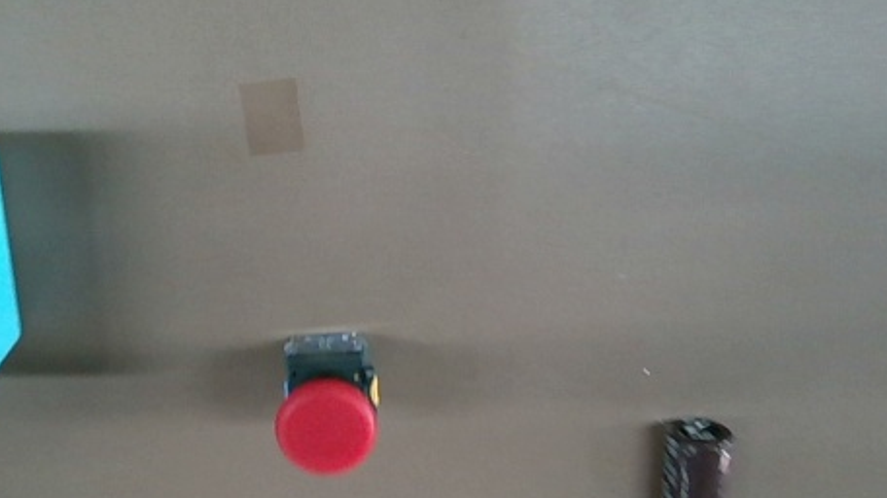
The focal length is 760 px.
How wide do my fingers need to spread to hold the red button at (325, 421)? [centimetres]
4 centimetres or so.
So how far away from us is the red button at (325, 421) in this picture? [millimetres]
The depth is 294 millimetres.
